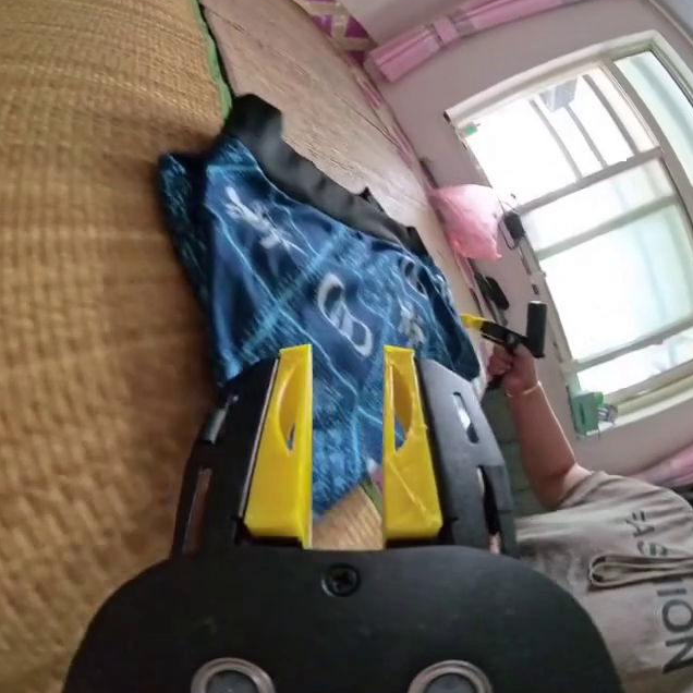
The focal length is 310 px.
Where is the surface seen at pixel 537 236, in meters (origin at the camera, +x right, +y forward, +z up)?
(1.202, 1.651, 0.689)

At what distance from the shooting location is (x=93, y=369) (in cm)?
13.2

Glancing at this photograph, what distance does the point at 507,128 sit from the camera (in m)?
1.572

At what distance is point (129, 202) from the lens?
0.559 ft

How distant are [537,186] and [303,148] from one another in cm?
185.8

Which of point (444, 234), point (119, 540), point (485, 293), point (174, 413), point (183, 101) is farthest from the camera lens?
point (485, 293)

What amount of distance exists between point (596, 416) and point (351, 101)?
2052 millimetres

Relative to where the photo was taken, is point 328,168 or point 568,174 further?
point 568,174

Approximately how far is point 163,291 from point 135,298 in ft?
0.070

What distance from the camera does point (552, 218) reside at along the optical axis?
1575 mm

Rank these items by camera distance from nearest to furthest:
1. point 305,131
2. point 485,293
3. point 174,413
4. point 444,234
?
point 174,413, point 305,131, point 444,234, point 485,293

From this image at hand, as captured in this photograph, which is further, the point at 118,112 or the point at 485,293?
the point at 485,293

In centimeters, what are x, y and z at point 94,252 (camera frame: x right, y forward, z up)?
(-15.3, 14.5, 5.7)

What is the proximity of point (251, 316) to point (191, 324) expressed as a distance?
0.042m

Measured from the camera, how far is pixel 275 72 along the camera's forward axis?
0.457 meters

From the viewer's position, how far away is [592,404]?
4.842 feet

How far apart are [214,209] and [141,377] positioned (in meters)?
0.124

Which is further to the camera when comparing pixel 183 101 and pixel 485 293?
pixel 485 293

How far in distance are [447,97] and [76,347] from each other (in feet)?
7.586

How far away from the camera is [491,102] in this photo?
1.509 metres

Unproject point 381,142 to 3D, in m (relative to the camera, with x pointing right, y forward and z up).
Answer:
(0.126, 0.966, 0.734)

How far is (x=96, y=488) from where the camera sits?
0.114 meters

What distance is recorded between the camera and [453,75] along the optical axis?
1.494m
